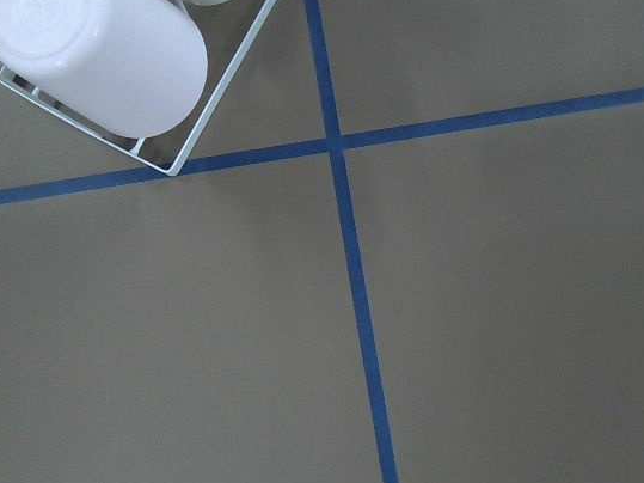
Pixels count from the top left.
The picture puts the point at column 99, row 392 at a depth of 0.373 m.
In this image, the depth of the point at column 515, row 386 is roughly 0.369 m.
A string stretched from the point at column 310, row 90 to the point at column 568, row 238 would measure 0.203 m.
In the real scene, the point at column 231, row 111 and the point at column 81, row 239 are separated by 0.133 m, point to point.
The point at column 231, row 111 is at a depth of 0.382 m.
